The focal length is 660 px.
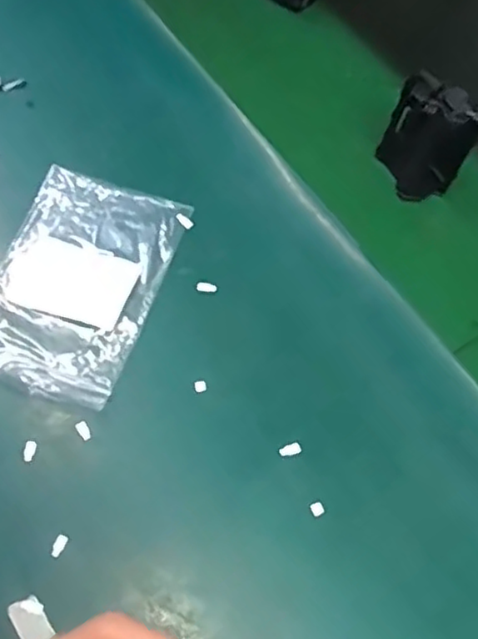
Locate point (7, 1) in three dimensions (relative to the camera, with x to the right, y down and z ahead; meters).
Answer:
(-0.187, -0.256, 0.544)

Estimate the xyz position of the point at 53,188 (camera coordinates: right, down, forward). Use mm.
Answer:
(-121, -86, 436)

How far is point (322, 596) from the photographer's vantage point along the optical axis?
0.330m

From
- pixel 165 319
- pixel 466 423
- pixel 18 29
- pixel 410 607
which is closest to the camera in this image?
pixel 410 607

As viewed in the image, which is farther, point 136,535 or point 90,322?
point 90,322

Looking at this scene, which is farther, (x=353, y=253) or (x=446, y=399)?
(x=353, y=253)

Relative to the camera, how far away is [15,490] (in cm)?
34.4

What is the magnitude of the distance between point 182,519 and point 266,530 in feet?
0.148

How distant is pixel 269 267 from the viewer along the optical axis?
416 mm

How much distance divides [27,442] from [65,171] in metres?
0.186

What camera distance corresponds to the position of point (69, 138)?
47.1 cm

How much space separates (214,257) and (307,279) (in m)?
0.060

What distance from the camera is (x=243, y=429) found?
0.368 meters

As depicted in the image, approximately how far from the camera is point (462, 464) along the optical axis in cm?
35.6

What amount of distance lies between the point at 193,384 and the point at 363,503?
0.372 feet

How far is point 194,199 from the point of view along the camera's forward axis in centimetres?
44.3

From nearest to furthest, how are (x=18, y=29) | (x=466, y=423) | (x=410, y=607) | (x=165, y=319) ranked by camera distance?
(x=410, y=607), (x=466, y=423), (x=165, y=319), (x=18, y=29)

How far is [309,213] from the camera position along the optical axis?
1.414 ft

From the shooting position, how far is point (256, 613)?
32.6 centimetres

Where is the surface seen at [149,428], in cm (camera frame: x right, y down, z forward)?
(-5.0, 6.0, 36.4)

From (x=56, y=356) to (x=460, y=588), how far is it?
250 mm

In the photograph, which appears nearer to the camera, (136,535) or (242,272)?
(136,535)

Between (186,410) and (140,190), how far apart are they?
0.160 m
